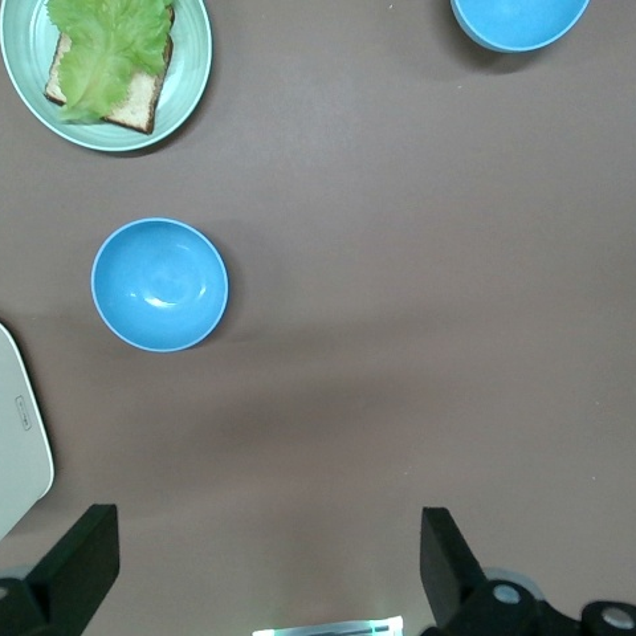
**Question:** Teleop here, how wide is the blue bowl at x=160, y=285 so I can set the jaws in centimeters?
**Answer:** Around 13.5 cm, I'd say.

